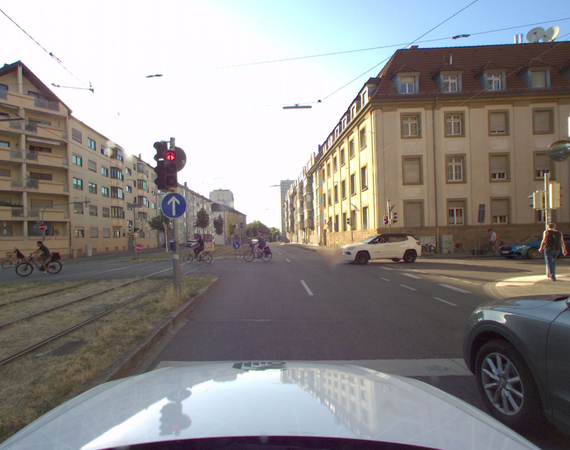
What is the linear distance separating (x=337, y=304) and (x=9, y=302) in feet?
27.1

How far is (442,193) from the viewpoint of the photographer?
26185mm

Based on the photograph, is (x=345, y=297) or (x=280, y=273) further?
(x=280, y=273)

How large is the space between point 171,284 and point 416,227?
68.7ft

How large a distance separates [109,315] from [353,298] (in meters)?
5.64

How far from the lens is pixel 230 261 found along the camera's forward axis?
21.6 metres

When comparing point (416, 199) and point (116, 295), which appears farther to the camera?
point (416, 199)

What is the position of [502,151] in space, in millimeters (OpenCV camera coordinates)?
(16355, -5448, 26685)

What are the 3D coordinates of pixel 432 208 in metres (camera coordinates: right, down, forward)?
(11.09, -1.23, 26.10)

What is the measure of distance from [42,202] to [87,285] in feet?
94.1

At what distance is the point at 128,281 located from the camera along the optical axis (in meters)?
11.3

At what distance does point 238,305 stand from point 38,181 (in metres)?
32.9

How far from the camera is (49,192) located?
30754 mm

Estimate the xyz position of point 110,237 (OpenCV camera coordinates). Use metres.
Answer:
(-24.21, 1.69, 42.90)

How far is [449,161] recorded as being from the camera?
2669 cm

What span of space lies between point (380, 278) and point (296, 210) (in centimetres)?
6641

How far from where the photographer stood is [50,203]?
32.6 metres

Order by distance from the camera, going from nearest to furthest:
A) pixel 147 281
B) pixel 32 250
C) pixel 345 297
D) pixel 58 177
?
pixel 345 297 → pixel 147 281 → pixel 32 250 → pixel 58 177

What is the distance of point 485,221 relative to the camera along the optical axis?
86.2 feet

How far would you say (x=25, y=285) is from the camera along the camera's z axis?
10.4 metres

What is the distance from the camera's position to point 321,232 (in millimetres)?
47038

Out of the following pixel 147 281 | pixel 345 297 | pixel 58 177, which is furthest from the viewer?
pixel 58 177

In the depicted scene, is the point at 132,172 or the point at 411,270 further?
the point at 132,172
